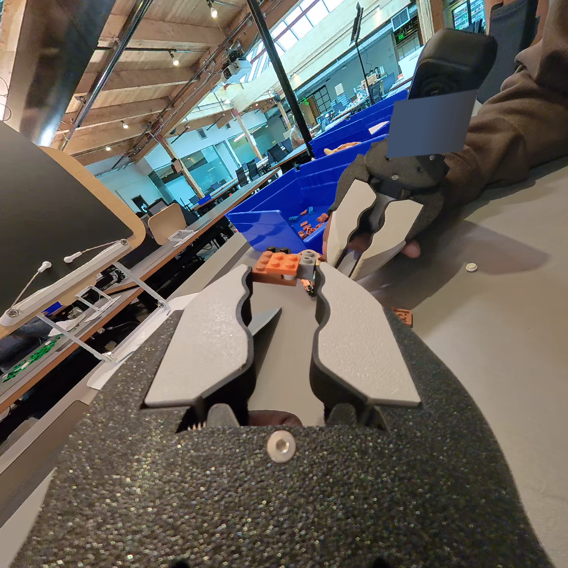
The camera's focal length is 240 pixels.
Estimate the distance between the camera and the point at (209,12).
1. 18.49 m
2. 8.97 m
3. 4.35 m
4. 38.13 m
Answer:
3
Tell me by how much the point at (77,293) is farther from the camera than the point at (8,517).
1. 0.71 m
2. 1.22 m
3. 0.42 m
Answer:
2
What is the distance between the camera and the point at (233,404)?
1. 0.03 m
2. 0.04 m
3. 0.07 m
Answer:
3
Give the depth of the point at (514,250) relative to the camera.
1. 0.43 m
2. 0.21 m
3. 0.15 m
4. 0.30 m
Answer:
2
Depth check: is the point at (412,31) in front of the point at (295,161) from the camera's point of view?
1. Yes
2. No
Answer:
2
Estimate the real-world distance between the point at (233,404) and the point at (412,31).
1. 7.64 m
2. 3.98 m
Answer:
1
